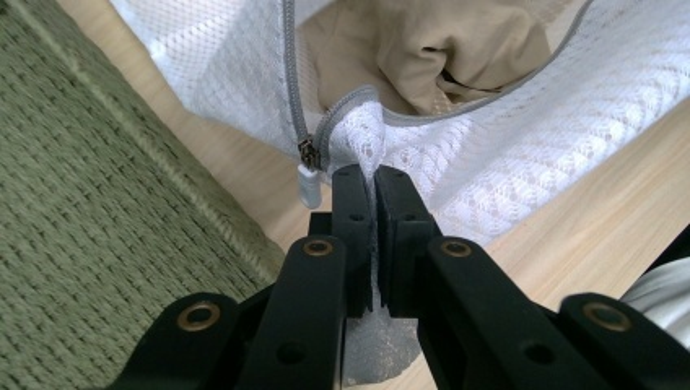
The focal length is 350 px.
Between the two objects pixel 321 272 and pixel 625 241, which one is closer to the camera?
pixel 321 272

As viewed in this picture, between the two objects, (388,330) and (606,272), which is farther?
(606,272)

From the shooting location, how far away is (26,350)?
0.25 metres

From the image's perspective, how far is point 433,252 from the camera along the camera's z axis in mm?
76

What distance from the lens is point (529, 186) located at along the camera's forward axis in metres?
0.14

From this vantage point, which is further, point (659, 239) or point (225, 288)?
point (659, 239)

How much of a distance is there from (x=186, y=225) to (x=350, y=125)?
18.3 cm

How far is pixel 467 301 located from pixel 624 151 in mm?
324

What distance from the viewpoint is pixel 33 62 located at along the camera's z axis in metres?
0.27

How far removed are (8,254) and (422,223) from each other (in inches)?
12.43

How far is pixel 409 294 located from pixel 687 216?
1.129 ft

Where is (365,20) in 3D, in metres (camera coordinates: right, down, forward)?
(0.015, -0.133, 0.268)

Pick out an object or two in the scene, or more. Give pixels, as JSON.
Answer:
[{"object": "beige cloth", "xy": [440, 49]}, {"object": "white mesh laundry bag", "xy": [521, 138]}]

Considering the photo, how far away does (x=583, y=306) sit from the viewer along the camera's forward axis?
61 millimetres

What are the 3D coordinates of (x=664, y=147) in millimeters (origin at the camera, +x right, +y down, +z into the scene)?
(274, -42, 301)

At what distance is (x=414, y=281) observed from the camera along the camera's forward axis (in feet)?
0.28

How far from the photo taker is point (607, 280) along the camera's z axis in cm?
28.6

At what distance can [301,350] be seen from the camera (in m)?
0.05
